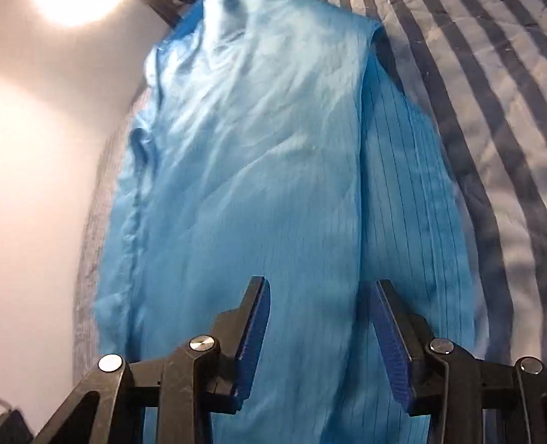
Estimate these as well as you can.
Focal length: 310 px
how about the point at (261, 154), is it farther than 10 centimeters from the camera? yes
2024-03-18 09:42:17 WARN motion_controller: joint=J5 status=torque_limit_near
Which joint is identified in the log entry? Joint J5
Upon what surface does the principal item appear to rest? Partly on a dark-and-light striped cloth
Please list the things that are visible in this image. A piece of blue fabric, a striped cloth, and dark gripper parts with metal screws are visible.
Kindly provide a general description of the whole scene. The photograph looks toward a piece of blue fabric that is laid out with overlapping layers and some creases. A striped cloth is visible to the right, and a pale area lies to the left. Dark gripper fingers fastened with screws extend into the lower part of the view.
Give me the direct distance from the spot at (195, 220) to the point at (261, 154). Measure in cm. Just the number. 8.0
